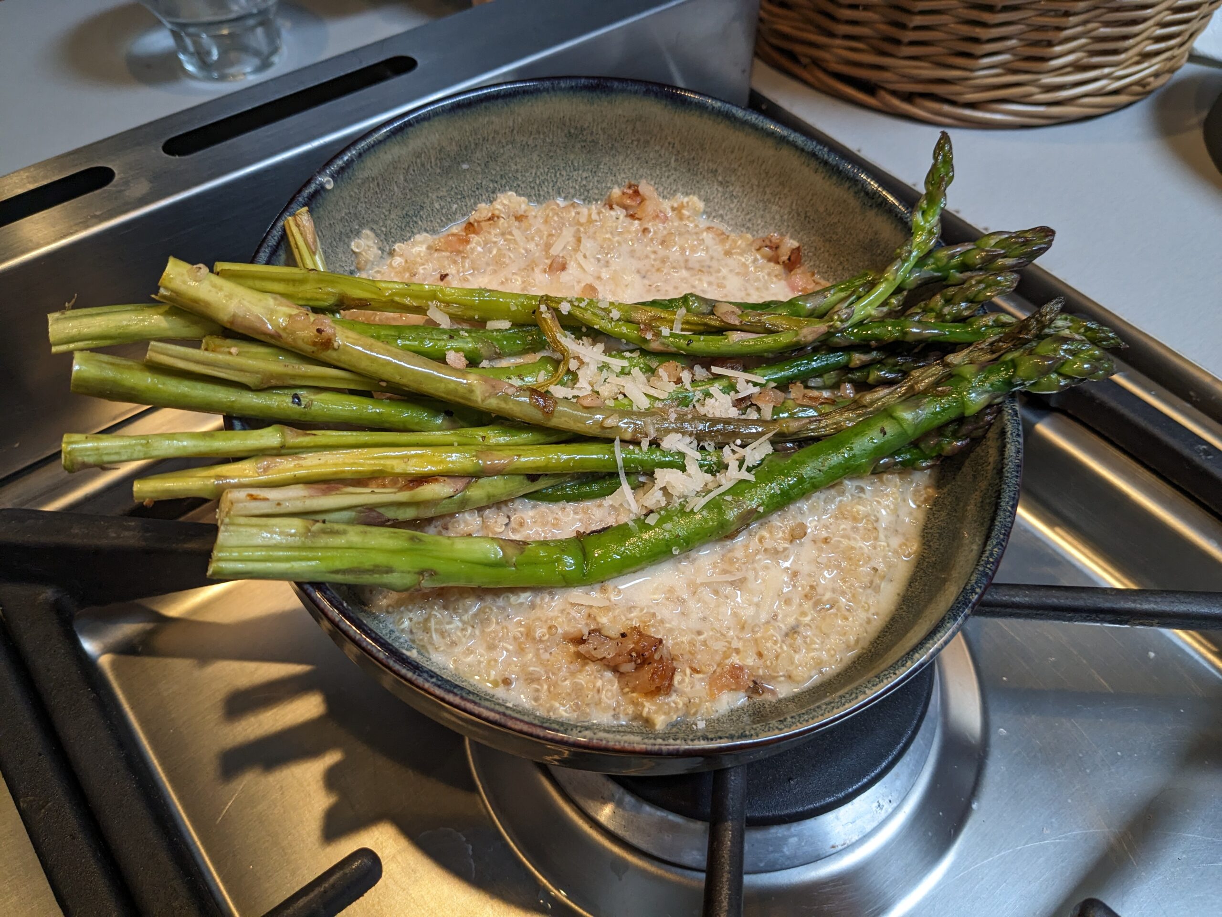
Please tell me the depth of the point at (x=439, y=83) as seen from the camera. -> About 254 millimetres
Please tell me the depth of the green asparagus bundle at (x=539, y=413) as seen from the camera. -> About 190 millimetres
Please tell me the depth of the asparagus spear at (x=618, y=539) as seen from the camera. -> About 190 millimetres
